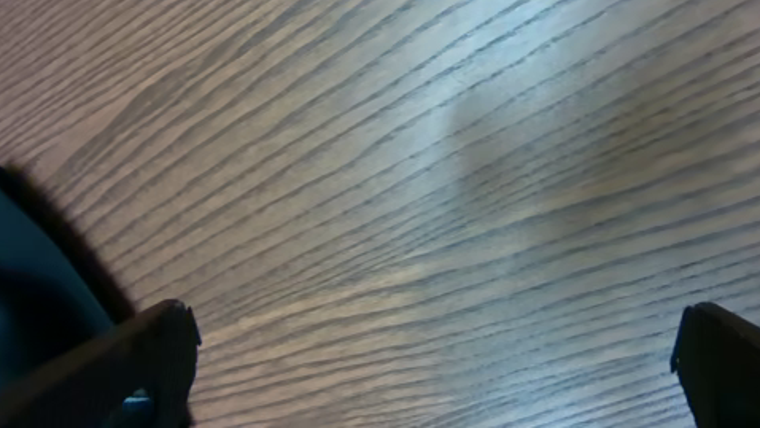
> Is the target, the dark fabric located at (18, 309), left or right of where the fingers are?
left
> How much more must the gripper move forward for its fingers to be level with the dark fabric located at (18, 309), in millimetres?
143
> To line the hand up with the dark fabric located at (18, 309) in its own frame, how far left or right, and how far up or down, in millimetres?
left by 231, down by 131
